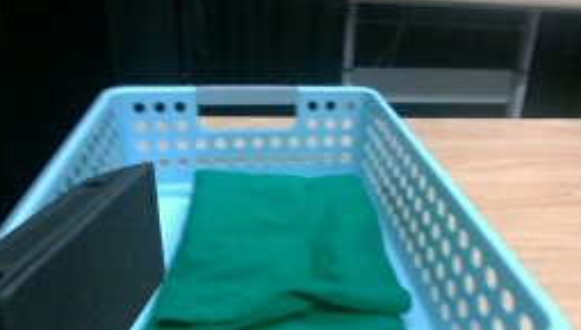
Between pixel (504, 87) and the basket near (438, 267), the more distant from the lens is pixel (504, 87).
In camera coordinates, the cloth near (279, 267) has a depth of 30 centimeters.
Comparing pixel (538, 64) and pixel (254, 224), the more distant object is pixel (538, 64).
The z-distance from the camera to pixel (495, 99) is 202 centimeters.
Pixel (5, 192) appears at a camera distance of 129 centimeters.
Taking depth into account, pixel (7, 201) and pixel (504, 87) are 178 centimeters apart.
